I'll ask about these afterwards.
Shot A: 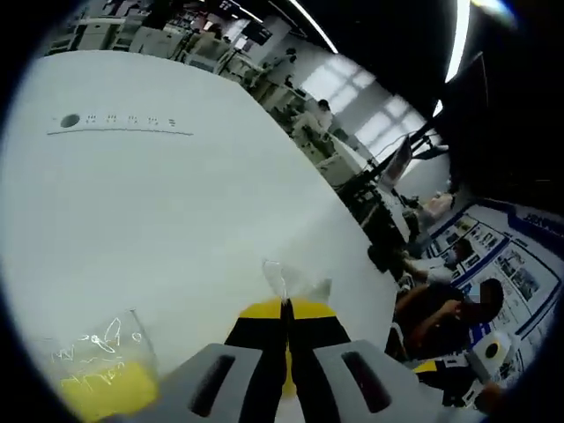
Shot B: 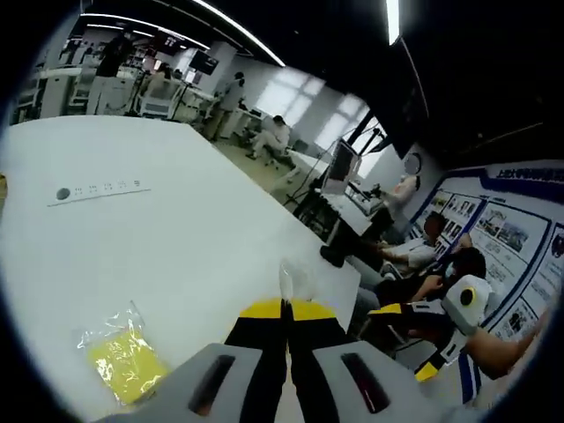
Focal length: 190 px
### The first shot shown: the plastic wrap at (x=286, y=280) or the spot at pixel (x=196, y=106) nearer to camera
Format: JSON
{"answer": "plastic wrap at (x=286, y=280)"}

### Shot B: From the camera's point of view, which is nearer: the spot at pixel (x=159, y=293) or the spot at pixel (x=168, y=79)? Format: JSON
{"answer": "spot at pixel (x=159, y=293)"}

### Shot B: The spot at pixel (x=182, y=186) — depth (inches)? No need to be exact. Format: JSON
{"answer_in": 18}

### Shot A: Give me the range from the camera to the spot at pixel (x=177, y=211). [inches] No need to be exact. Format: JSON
{"answer_in": 8}

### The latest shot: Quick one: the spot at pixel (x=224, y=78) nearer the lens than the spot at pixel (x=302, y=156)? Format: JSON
{"answer": false}

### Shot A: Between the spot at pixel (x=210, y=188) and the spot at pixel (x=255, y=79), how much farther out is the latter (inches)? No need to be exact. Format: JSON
{"answer_in": 107}

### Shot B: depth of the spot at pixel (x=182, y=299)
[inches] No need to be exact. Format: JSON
{"answer_in": 9}

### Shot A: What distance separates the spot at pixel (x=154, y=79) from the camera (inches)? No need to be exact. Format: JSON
{"answer_in": 13}

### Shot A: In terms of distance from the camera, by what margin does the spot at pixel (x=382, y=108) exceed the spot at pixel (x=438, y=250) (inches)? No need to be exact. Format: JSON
{"answer_in": 47}

